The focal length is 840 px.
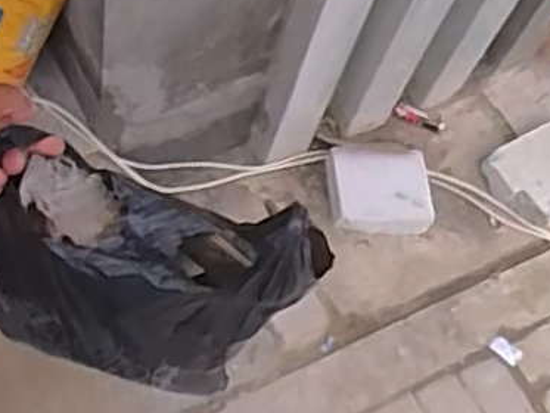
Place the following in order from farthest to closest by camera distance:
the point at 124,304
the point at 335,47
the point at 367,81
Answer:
the point at 367,81, the point at 335,47, the point at 124,304

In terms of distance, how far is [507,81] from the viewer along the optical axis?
1.89 metres

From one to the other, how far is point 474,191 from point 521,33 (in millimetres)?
328

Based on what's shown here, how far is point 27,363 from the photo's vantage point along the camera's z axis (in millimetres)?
1341

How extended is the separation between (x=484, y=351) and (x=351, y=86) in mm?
571

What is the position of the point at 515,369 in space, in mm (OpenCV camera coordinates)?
(448, 307, 1635)

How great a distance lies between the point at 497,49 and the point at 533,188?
0.29 meters

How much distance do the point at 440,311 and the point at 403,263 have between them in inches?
4.61

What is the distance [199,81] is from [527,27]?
0.70 metres

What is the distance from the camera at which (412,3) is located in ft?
4.83

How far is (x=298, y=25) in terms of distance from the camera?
4.836 ft

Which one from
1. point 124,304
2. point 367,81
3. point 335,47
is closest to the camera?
point 124,304

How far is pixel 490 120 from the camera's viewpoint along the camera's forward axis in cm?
187.6

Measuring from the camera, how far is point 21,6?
1264mm

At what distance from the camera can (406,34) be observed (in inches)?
60.90

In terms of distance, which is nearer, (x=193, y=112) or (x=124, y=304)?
(x=124, y=304)

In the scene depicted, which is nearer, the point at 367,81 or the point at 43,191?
the point at 43,191

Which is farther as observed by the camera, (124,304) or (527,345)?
(527,345)

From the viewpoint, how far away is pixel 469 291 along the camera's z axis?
5.576 feet

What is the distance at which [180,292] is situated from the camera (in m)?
0.64

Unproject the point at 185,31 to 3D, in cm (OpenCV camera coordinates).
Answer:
(-14.3, -27.7, 131.7)

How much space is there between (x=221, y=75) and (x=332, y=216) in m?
0.37

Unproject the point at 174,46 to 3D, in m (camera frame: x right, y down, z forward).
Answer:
(-0.162, -0.258, 1.338)
